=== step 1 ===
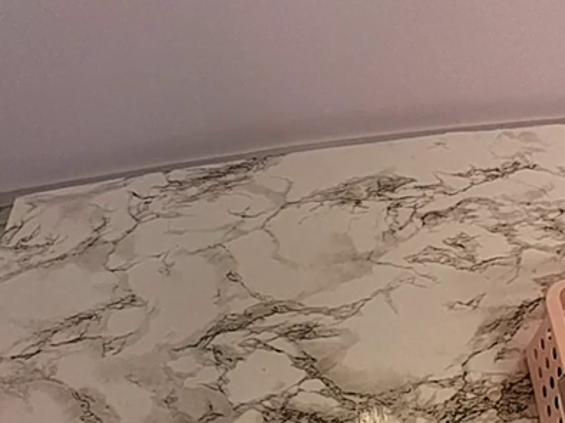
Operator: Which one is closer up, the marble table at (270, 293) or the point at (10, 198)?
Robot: the marble table at (270, 293)
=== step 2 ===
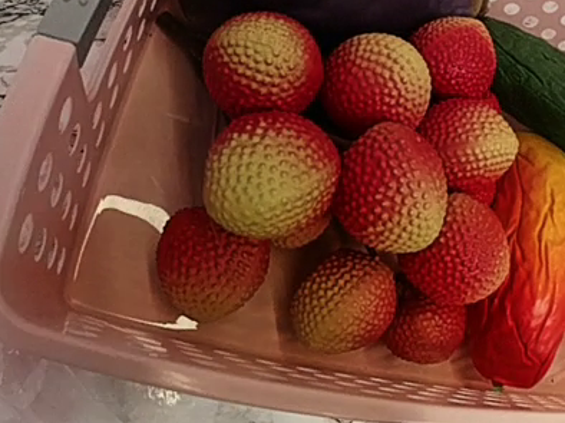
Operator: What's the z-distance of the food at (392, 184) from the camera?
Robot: 0.13 metres
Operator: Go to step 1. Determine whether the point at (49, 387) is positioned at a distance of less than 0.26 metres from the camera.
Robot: no
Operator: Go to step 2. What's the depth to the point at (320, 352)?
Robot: 0.18 metres
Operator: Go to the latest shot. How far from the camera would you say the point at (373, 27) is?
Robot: 0.16 metres
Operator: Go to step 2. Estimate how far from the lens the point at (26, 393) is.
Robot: 0.15 metres
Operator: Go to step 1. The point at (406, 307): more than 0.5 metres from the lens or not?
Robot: no
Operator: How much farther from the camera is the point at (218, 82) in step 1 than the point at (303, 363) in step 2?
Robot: 0.30 metres
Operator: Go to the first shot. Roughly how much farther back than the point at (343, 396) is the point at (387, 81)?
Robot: 0.17 metres
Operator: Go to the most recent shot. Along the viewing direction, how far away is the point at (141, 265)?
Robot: 0.17 metres
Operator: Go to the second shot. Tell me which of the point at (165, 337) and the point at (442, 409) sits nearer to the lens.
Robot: the point at (442, 409)
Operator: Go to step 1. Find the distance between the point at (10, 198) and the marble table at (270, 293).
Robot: 0.35 metres
